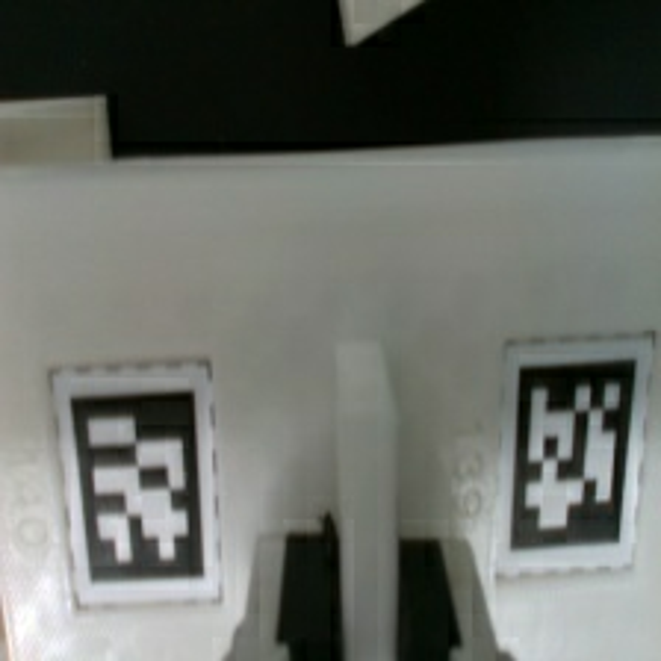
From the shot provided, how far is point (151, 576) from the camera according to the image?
83 millimetres

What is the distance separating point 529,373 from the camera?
79 mm

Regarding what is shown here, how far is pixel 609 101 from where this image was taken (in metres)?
0.127

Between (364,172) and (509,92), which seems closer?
(364,172)

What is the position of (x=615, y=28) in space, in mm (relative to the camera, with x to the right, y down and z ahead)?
(74, -44, 124)

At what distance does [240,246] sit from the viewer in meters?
0.074

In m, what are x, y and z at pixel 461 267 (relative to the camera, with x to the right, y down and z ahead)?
(0.021, -0.005, 0.076)

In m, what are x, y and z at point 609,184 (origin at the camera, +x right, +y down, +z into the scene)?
(0.044, -0.013, 0.075)

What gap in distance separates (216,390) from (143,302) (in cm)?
1.4

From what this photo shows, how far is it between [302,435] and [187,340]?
0.069 ft

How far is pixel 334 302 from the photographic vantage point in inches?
3.00

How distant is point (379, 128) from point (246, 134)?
0.118 ft

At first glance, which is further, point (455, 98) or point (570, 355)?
point (455, 98)

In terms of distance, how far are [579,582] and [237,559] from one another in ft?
0.204

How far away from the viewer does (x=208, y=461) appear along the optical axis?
0.262 ft

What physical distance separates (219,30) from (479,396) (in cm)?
8.5

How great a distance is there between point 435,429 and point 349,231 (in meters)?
0.024

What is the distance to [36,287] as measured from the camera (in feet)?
0.244

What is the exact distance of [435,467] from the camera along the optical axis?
3.19 inches

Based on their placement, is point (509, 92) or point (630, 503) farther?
point (509, 92)

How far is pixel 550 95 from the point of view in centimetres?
12.6
